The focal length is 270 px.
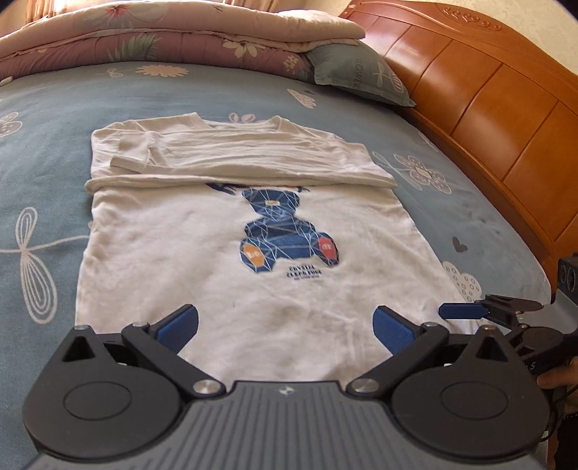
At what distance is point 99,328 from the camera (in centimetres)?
15.1

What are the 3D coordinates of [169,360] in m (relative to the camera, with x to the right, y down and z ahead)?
(-0.035, 0.035, 0.071)

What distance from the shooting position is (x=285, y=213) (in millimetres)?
304

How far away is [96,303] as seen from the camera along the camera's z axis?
16.0 centimetres

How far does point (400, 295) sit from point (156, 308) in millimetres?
240

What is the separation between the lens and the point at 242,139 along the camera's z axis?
1.253ft

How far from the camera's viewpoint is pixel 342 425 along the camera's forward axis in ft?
0.154

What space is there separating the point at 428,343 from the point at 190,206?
0.825ft

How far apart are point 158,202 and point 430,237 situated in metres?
0.382

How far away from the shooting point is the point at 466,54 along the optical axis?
67.5 cm

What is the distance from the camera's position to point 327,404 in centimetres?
5.4

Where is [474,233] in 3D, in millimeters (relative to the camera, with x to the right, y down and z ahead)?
(388, -22, 455)

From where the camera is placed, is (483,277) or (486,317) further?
(483,277)

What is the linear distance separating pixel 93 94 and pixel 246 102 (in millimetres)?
341

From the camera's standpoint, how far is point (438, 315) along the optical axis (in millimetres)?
270

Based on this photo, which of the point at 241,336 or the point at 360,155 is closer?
the point at 241,336

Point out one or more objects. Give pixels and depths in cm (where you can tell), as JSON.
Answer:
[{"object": "bed sheet", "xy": [51, 152]}, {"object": "folded quilt", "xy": [163, 36], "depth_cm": 58.7}, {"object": "white T-shirt", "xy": [231, 253], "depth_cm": 24.2}, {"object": "wooden headboard", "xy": [488, 109], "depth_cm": 64.0}, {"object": "green pillow", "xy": [358, 72], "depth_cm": 77.6}]

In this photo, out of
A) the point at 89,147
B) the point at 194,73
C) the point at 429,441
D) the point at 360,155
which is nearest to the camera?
the point at 429,441
